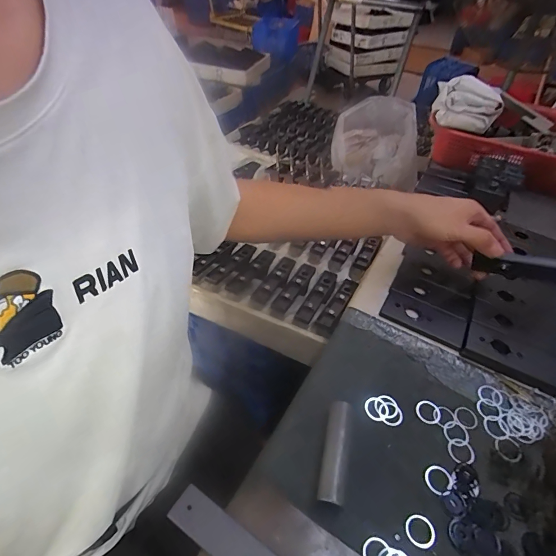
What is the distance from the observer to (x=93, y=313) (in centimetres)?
25.7

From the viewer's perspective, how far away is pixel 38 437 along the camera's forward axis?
0.258m

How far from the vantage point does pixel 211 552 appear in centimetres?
26.8

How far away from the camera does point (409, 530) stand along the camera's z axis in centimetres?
31.1

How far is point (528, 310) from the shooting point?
0.474 metres

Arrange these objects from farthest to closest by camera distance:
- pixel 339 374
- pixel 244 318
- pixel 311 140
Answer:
pixel 311 140
pixel 244 318
pixel 339 374

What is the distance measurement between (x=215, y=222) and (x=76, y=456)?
0.279 meters

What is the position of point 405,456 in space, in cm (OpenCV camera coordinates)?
(12.8, 17.9, 35.7)

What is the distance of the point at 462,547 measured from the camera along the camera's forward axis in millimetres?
306

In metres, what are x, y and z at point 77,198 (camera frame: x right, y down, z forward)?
(-0.130, -0.051, 0.230)

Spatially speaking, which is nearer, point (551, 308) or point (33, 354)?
point (33, 354)

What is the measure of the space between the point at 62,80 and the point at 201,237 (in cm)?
25.1

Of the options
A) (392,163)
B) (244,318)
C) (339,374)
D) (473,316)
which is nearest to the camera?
(339,374)

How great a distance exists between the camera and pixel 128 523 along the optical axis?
391 mm

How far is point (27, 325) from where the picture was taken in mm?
220

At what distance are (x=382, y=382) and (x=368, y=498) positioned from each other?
125 millimetres

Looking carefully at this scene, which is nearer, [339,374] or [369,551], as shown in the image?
[369,551]

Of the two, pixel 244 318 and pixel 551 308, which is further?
pixel 244 318

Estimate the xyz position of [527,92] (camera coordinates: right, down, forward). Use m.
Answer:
(1.455, -1.082, 2.072)

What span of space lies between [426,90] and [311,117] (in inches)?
40.95

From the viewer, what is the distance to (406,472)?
0.346 m

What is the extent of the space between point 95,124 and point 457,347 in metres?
0.447

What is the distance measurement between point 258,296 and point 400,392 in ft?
1.119
